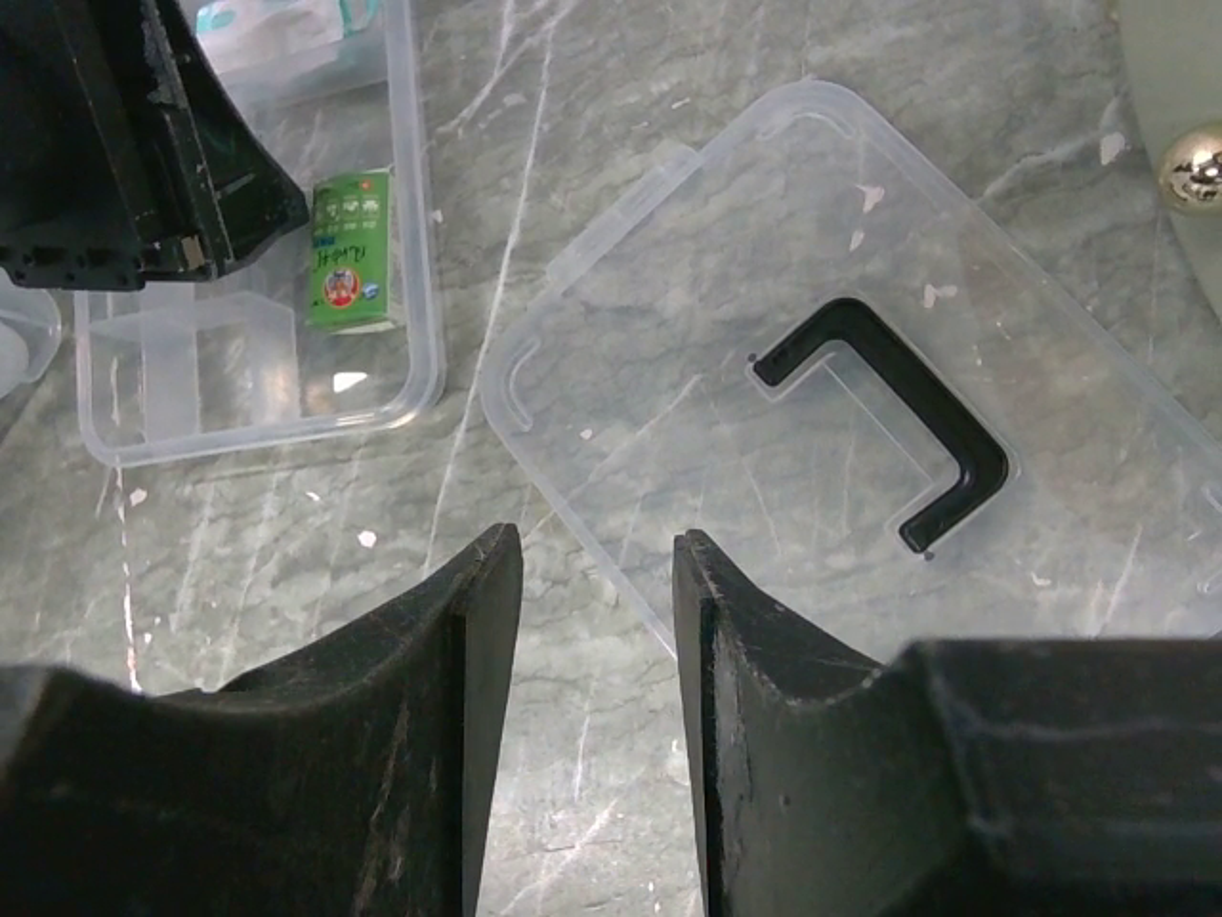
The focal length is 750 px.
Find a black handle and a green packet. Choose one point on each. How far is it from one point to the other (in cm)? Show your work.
Black handle: pixel (846, 319), depth ≈ 24.0 cm
Green packet: pixel (354, 300), depth ≈ 27.9 cm
Difference across the image ≈ 17.2 cm
Depth difference = 27.9 − 24.0 = 3.9 cm
Distance = √(difference across the image² + depth difference²) = √(17.2² + 3.9²) = 17.6 cm
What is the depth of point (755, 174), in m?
0.27
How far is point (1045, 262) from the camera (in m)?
0.25
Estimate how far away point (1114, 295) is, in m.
0.24
